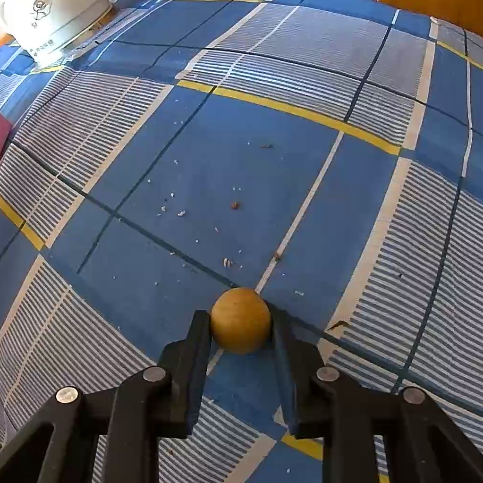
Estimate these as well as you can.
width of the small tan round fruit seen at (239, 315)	2.3 centimeters.
